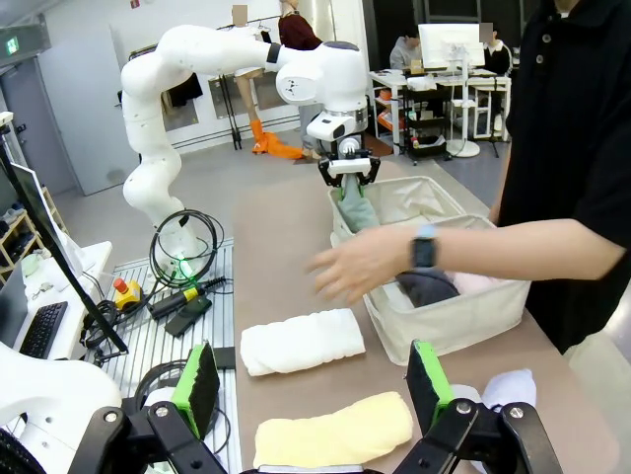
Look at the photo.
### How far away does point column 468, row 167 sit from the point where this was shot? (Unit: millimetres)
It's roughly 3093 mm from the lens.

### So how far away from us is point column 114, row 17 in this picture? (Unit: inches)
I'd estimate 120.1 in.

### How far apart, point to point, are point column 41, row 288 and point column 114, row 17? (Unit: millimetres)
They're about 3645 mm apart.

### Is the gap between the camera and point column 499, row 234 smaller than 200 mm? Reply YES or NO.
NO

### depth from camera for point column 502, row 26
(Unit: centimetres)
354.6 cm.

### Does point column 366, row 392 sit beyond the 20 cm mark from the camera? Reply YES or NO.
YES

